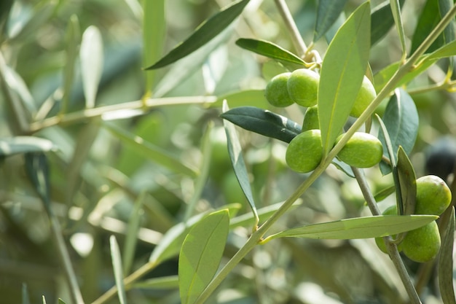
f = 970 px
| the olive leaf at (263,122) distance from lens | 0.40 m |
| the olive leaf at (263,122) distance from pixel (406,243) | 0.08 m |
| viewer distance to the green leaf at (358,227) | 0.37 m |
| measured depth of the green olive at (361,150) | 0.37 m |
